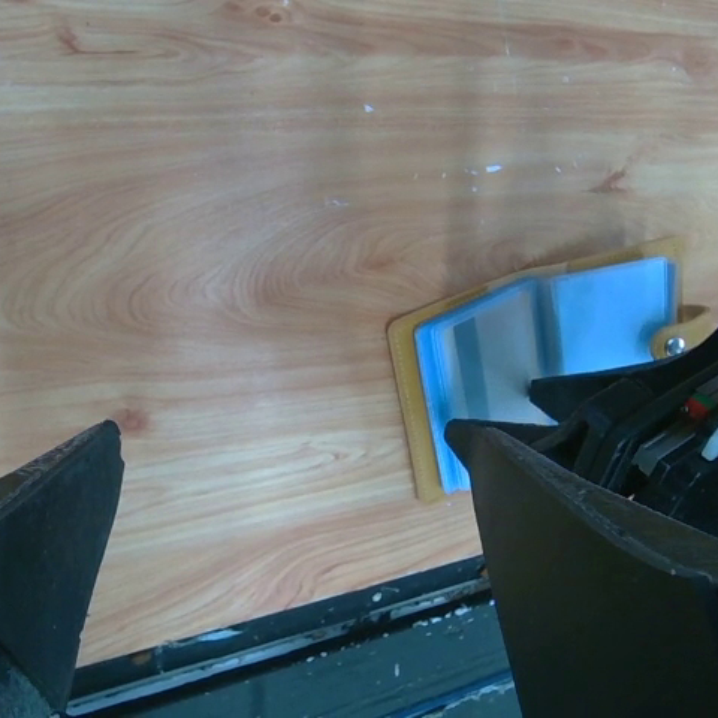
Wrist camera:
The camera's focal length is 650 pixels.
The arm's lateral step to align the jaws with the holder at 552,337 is 12.6 cm to the right.
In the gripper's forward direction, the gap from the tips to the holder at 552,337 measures 13.2 cm.
